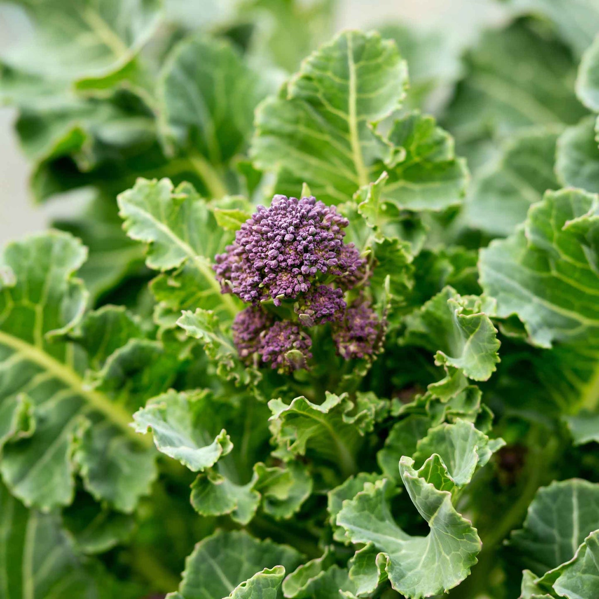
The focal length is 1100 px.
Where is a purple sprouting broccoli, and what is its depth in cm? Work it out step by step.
Pixel: (299, 279)
Edges: (273, 197), (345, 358)
Size in the image = sqrt((345 - 273)^2 + (358 - 197)^2) = 176 px
Physical size: about 7.4 cm
Depth = focal length * physical size / size in the image = 1100 * 7.4 / 176 = 46.2 cm
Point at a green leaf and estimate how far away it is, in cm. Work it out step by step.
Pixel: (332, 116)
Edges: (281, 192), (383, 40)
Size in the image = sqrt((383 - 281)^2 + (192 - 40)^2) = 183 px
Physical size: about 8.8 cm
Depth = focal length * physical size / size in the image = 1100 * 8.8 / 183 = 52.9 cm
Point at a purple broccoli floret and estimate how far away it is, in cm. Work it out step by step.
Pixel: (287, 251)
Edges: (217, 273), (344, 232)
Size in the image = sqrt((344 - 217)^2 + (273 - 232)^2) = 133 px
Physical size: about 5.5 cm
Depth = focal length * physical size / size in the image = 1100 * 5.5 / 133 = 45.5 cm
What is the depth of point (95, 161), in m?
0.648
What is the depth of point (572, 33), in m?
0.685
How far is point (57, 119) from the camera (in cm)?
66.2
